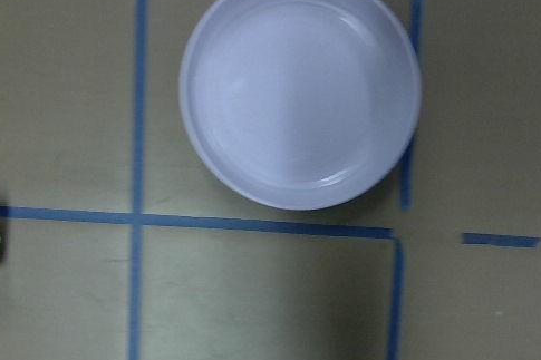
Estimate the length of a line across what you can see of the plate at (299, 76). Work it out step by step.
True span ≈ 20.2 cm
Opposite edges: (180, 89), (419, 89)
Span in the image = 419 - 180 = 239 px
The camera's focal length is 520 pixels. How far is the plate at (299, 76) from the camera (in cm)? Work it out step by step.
Distance = focal length × true span / span in the image = 520 × 20.2 / 239 = 43.9 cm
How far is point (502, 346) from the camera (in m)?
0.485
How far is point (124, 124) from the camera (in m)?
0.459
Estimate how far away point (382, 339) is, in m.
0.482
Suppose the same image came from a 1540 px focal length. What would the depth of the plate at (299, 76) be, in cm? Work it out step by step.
Distance = focal length × true span / span in the image = 1540 × 20.2 / 239 = 130.2 cm
